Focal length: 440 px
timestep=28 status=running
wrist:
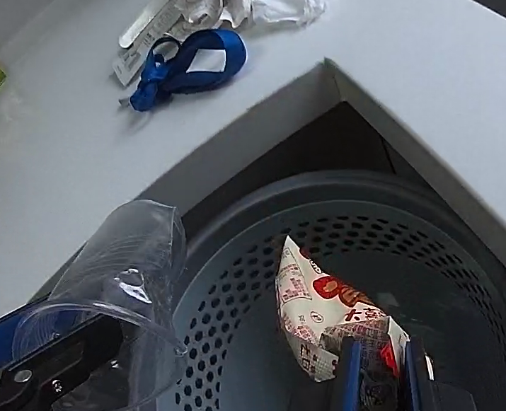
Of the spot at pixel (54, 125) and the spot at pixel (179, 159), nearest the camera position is the spot at pixel (179, 159).
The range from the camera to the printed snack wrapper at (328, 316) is 118 mm.
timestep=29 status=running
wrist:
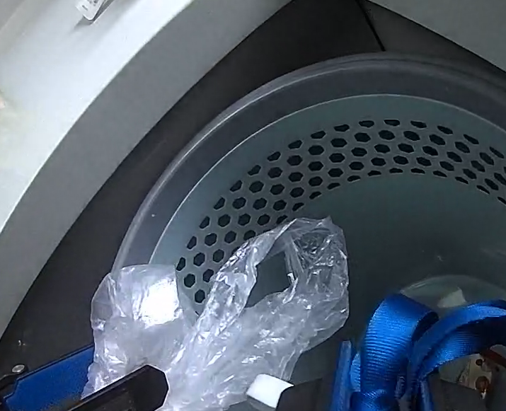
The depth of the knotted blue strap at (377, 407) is 97 mm.
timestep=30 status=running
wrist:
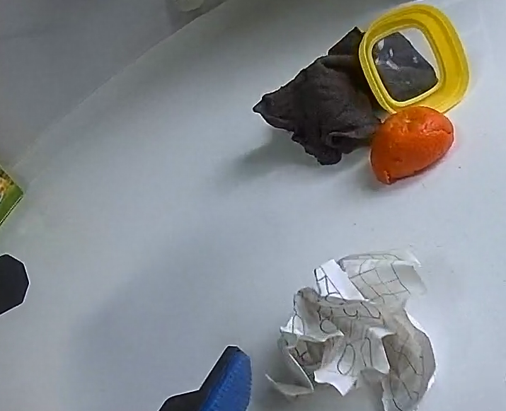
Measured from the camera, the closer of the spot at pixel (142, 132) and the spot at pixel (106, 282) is the spot at pixel (106, 282).
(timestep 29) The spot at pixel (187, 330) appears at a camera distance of 165 mm.
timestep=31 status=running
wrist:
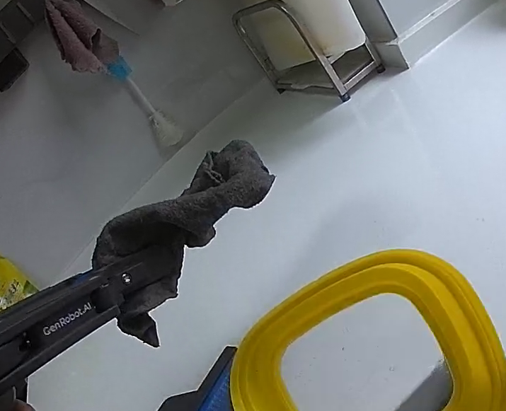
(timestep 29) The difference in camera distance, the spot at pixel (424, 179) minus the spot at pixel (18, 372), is 81 mm.
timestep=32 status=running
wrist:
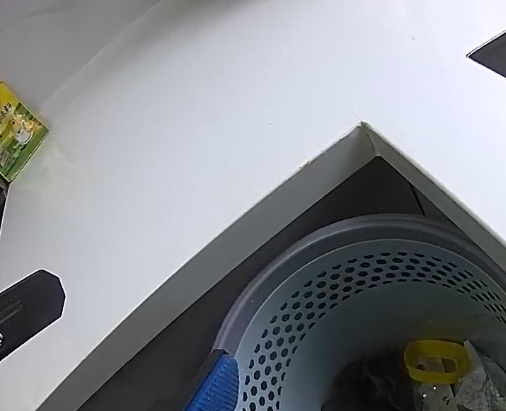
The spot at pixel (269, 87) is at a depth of 391 mm.
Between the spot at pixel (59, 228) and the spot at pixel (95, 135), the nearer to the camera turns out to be the spot at pixel (59, 228).
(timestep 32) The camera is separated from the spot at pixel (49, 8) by 663 mm.
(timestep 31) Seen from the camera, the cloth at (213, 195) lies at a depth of 229 mm.
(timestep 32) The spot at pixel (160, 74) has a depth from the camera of 571 mm.
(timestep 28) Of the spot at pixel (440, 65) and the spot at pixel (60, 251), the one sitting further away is the spot at pixel (60, 251).
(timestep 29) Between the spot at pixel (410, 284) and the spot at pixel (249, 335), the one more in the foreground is the spot at pixel (249, 335).
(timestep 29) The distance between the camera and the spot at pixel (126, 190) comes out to 242 mm.
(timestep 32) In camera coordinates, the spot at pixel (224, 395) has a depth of 106 mm.
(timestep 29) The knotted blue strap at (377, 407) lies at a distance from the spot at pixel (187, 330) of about 88 mm.
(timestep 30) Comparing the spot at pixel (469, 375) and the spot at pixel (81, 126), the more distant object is the spot at pixel (81, 126).
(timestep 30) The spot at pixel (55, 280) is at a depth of 365 mm.
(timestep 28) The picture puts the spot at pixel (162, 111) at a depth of 293 mm.
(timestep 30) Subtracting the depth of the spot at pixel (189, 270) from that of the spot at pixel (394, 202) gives -48 mm.
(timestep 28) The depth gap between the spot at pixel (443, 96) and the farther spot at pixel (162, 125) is 96 mm.
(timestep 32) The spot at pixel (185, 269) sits 316 mm from the camera.
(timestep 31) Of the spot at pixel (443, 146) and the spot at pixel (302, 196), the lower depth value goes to the spot at pixel (443, 146).
